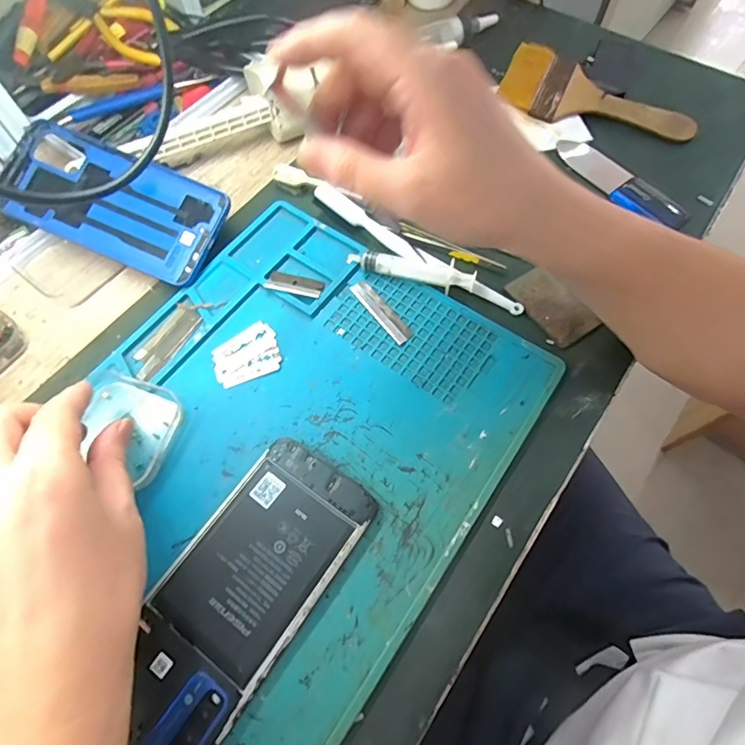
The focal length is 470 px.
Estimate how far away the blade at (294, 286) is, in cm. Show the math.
Edge pixels: (267, 279), (322, 291)
Real size across the line of sight ≈ 4.0 cm
Size in pixels = sqrt((322 - 267)^2 + (291 - 279)^2) = 56 px
Distance from the camera = focal length * real size / size in pixels = 470 * 4.0 / 56 = 33.6 cm
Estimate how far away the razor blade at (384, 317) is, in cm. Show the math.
Edge pixels: (356, 283), (407, 341)
Real size across the line of sight ≈ 5.3 cm
Size in pixels = sqrt((407 - 356)^2 + (341 - 283)^2) = 77 px
Distance from the camera = focal length * real size / size in pixels = 470 * 5.3 / 77 = 32.4 cm
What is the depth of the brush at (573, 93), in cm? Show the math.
Edge pixels: (513, 53), (689, 140)
Real size across the line of sight ≈ 17.0 cm
Size in pixels = sqrt((689 - 513)^2 + (140 - 53)^2) = 196 px
Distance from the camera = focal length * real size / size in pixels = 470 * 17.0 / 196 = 40.8 cm
